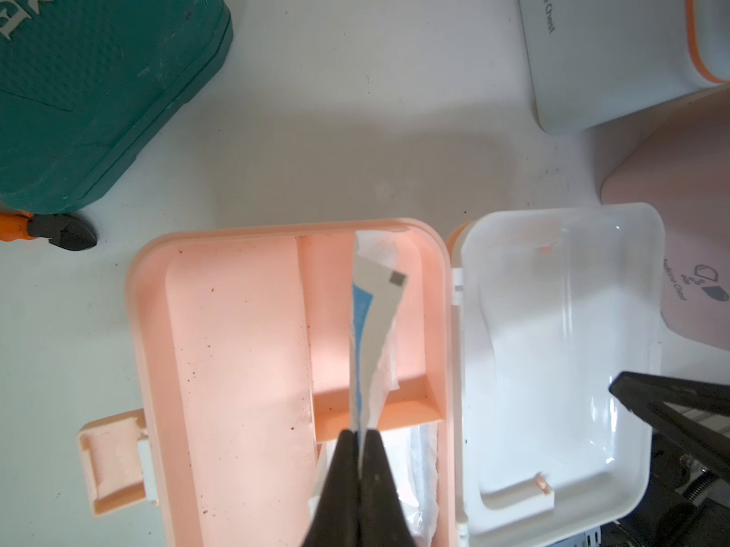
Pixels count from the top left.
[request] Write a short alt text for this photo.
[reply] Gripper holding a packet over an open box
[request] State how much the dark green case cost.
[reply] Can't tell from the photo
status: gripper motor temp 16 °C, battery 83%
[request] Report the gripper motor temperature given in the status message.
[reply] The gripper motor temperature is 16 °C.
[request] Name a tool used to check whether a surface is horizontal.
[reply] A spirit level
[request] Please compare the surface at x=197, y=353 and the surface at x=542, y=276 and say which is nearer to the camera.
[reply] The surface at x=197, y=353 is nearer.
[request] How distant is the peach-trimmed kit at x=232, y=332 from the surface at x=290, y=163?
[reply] That's roughly 0.149 m.
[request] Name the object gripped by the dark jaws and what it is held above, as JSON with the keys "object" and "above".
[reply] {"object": "white and blue packet", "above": "open peach box"}
